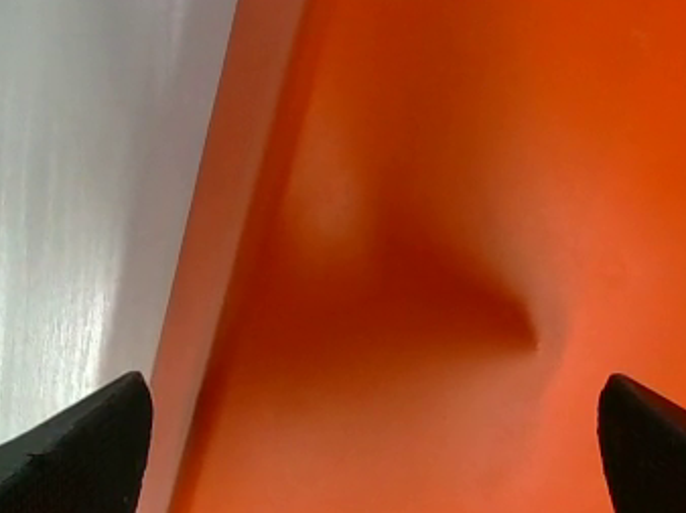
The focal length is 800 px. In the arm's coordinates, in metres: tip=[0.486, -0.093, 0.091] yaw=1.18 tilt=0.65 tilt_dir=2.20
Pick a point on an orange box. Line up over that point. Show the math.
Orange box: at (532, 151)
Spot straight below the gripper: (365, 386)
Error right in the picture ~ 0.033 m
Error up in the picture ~ 0.044 m
Picture right, in the arm's axes = (cos(yaw), sin(yaw)) = (cos(1.18), sin(1.18)) = (0.381, 0.925)
Picture up, in the arm's axes = (-sin(yaw), cos(yaw)) = (-0.925, 0.381)
Move = error right * picture right + error up * picture up = 0.033 * (0.381, 0.925) + 0.044 * (-0.925, 0.381) = (-0.028, 0.047) m
Goal = tip + move = (0.486, -0.093) + (-0.028, 0.047) = (0.458, -0.046) m
Length of the move = sqrt((-0.028)**2 + 0.047**2) = 0.055 m
Already lined up (within 0.02 m)? 0.055 >= 0.02, so no
